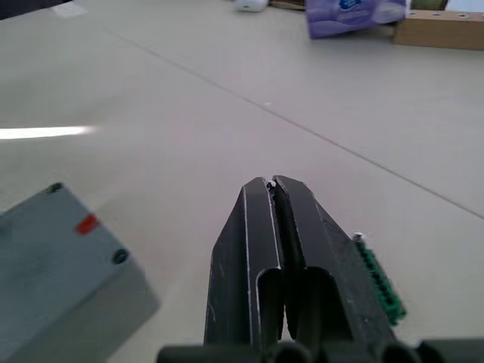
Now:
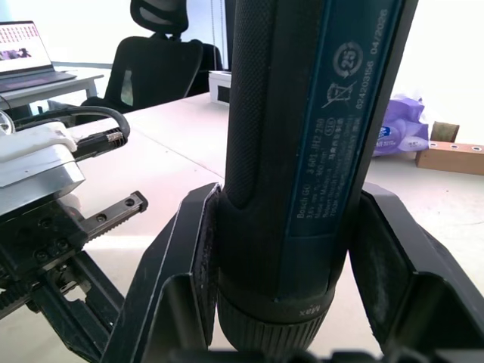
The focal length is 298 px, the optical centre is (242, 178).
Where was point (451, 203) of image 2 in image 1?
[416, 77]
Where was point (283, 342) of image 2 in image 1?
out of view
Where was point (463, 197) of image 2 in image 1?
[432, 72]
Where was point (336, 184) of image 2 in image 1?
moved
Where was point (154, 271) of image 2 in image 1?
on the gripper
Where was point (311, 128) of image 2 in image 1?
out of view
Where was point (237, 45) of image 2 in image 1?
out of view
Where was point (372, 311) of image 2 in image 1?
on the gripper
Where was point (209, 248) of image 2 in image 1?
on the gripper
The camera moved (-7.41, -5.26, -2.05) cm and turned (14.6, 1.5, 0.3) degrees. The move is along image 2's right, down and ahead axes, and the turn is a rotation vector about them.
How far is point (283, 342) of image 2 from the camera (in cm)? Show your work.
In image 1: out of view, so can't triangulate
Depth ≈ 8.3 cm
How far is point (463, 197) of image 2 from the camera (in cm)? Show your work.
In image 1: (432, 72)
Lens distortion: small
Without the rotation = (432, 72) rotated by (-14.6, -1.5, -0.3) degrees = (411, 152)
Shift in x = 411 − 463 = -52 px
Pixels from centre = 411 − 242 = 169 px
Depth = (focal length × move right − pixels from centre × move ahead) / shift = (298 × (-7.41) − 169 × (-2.05)) / (-52) = (-2208.18 − (-346.45)) / (-52) = -1861.73 / (-52) = 35.8 cm
